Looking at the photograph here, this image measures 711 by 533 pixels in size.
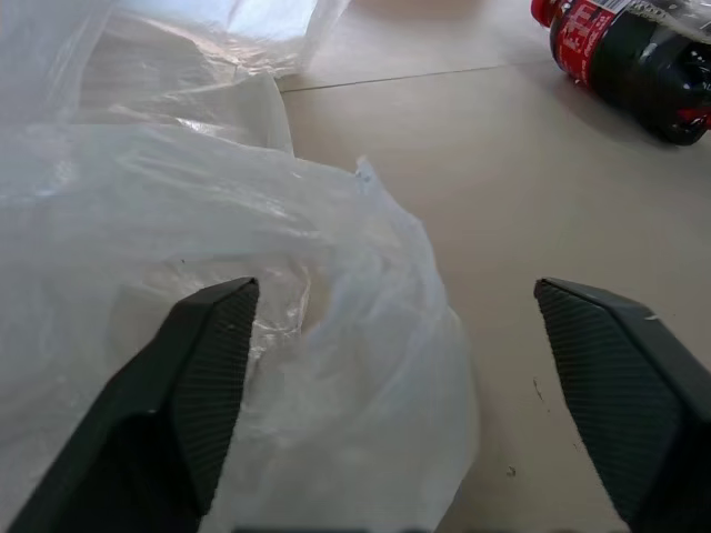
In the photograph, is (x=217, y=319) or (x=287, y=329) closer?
(x=217, y=319)

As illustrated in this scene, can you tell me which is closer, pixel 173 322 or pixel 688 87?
pixel 173 322

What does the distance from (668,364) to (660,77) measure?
0.728 feet

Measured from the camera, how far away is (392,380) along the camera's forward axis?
9.6 cm

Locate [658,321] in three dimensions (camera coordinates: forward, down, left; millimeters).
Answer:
(72, 8, -50)

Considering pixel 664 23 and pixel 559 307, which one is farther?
pixel 664 23

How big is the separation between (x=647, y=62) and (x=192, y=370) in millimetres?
266

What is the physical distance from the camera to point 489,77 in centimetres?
28.3

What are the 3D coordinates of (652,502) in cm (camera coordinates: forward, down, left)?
(6.4, 3.4, -4.4)

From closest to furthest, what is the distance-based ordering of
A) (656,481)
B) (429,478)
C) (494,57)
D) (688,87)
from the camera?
1. (656,481)
2. (429,478)
3. (688,87)
4. (494,57)

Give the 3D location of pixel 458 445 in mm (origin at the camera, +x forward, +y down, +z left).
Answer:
(90, 36, -21)

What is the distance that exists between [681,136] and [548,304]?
208 mm

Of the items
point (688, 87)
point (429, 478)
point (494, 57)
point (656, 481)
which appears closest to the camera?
point (656, 481)

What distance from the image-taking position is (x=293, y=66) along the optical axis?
0.764 feet

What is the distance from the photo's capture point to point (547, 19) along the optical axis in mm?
295

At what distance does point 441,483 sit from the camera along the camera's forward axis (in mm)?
87

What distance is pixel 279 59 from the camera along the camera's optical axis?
0.224m

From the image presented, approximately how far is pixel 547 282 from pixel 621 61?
20.8cm

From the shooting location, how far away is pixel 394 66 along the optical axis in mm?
276

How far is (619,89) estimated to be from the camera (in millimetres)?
244

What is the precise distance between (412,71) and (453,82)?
0.026 m

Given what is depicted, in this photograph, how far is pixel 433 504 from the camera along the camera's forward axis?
0.278 feet

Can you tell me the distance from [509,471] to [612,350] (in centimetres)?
3.4
